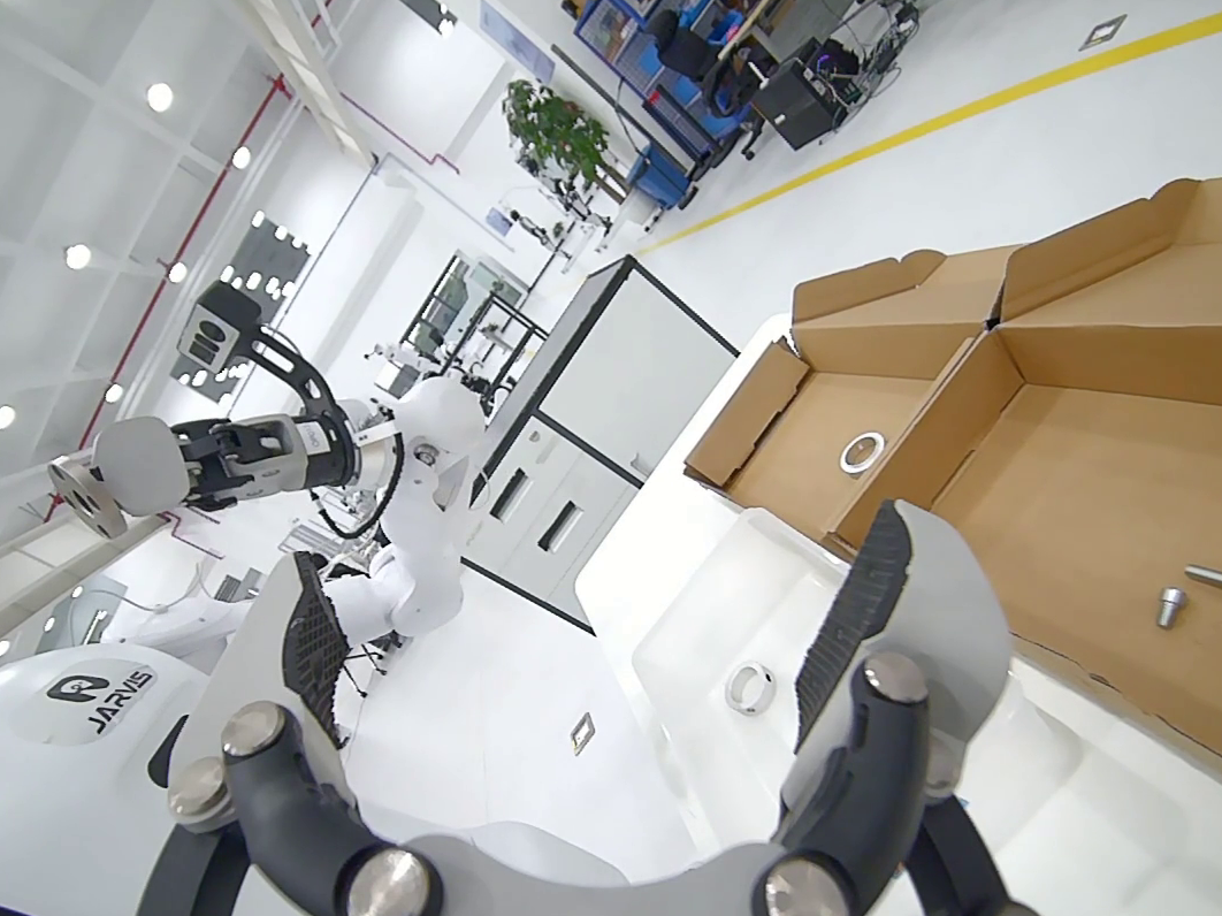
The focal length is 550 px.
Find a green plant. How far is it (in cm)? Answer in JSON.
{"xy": [552, 130], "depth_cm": 490.9}
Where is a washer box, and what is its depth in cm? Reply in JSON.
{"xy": [875, 333], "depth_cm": 57.8}
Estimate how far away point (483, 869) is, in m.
0.061
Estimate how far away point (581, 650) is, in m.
2.530
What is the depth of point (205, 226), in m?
4.900
